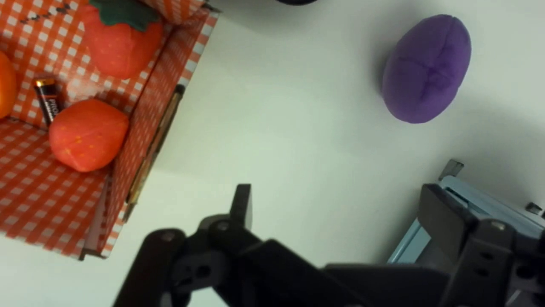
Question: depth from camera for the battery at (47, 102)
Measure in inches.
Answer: approx. 9.4 in

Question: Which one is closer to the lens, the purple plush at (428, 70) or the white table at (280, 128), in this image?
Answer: the purple plush

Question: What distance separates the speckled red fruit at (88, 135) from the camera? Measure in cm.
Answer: approx. 22.0 cm

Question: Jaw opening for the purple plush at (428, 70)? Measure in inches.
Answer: approx. 2.3 in

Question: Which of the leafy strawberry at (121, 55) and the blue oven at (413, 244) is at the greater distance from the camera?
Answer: the blue oven

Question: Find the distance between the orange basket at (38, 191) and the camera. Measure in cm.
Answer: approx. 21.7 cm

